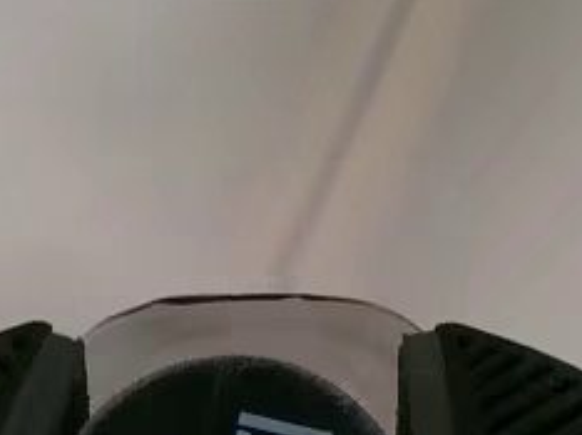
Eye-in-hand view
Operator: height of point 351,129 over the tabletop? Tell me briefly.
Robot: Its height is 0.0 centimetres.
